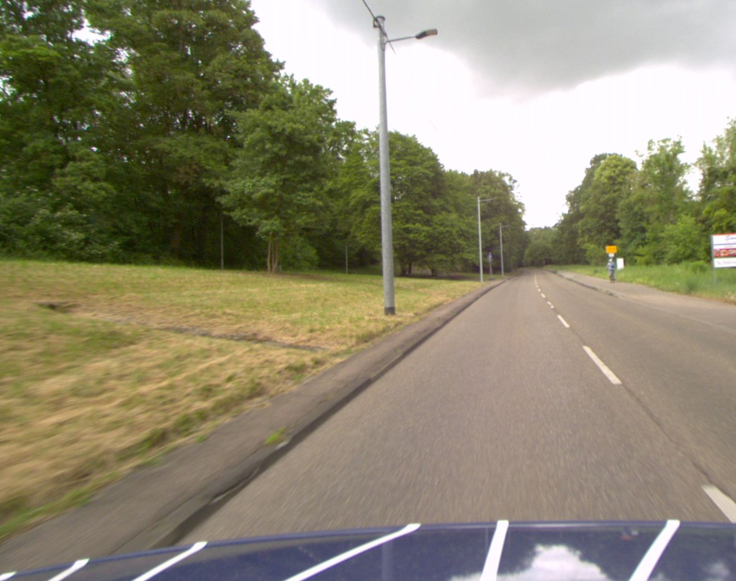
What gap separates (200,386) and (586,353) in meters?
5.99

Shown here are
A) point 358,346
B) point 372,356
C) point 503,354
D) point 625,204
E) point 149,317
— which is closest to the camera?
point 503,354

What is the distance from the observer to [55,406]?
19.9 ft

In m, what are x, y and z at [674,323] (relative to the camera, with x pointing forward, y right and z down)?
(11.15, 7.64, 0.88)

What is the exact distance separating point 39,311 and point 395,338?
6508 millimetres

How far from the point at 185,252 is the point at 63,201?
25.9 ft

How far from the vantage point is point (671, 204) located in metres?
58.5

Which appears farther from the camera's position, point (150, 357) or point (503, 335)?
point (503, 335)

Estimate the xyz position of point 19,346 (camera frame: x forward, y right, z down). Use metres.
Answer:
(8.23, -4.36, 0.70)

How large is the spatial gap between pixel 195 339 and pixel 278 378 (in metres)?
3.63

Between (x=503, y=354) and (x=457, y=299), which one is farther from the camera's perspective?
(x=457, y=299)

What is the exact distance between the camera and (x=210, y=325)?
11.7 m

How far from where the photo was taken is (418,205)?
170ft

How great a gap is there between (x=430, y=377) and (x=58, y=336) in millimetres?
5471

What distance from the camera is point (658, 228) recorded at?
59.1 metres

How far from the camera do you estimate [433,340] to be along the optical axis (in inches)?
467

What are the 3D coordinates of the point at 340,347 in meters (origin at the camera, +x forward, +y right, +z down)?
(10.52, -0.37, 1.12)

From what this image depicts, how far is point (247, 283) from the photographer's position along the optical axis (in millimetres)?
20590

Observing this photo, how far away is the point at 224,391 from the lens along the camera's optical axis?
278 inches

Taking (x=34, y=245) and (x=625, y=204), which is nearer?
(x=34, y=245)

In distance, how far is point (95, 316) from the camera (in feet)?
38.1

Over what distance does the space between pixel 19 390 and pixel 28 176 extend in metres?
21.7

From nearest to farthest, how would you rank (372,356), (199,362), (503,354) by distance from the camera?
(199,362) < (503,354) < (372,356)
